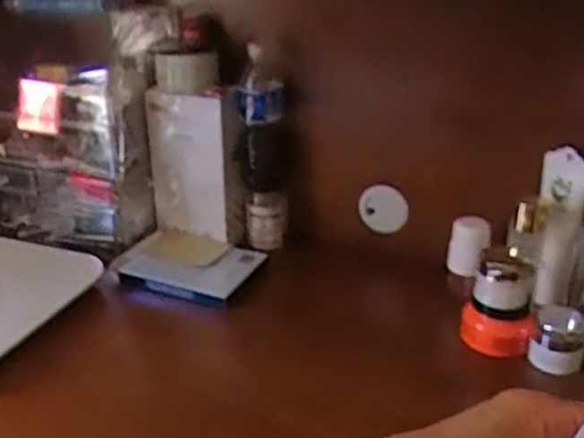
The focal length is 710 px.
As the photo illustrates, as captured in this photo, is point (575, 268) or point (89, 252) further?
point (89, 252)

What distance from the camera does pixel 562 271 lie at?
929 mm

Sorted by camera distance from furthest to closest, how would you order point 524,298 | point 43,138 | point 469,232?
point 43,138, point 469,232, point 524,298

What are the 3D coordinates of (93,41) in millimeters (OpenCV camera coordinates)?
(-307, -273, 1088)

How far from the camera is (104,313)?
3.470 ft

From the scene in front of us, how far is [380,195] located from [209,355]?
37.0cm

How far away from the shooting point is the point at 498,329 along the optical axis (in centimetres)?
90.0

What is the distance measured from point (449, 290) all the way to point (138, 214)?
500mm

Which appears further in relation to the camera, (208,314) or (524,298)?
(208,314)

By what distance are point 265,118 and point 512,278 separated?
0.424m

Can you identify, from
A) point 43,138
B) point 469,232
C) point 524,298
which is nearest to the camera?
point 524,298

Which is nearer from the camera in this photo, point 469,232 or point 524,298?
point 524,298

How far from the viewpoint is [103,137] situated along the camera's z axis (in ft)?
3.428

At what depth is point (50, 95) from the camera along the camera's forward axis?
110.7cm

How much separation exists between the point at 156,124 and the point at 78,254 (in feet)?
0.760

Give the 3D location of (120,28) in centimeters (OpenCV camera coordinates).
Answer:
(-25.5, -28.3, 104.5)

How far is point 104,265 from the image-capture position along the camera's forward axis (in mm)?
1066

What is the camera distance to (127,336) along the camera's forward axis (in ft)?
3.417

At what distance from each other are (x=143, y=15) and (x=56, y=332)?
50.3 centimetres

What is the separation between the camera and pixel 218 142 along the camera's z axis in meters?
1.051

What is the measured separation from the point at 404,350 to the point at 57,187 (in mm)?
593

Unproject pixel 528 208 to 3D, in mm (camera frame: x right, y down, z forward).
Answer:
(325, -14, 986)

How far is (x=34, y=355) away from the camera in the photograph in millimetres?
1058
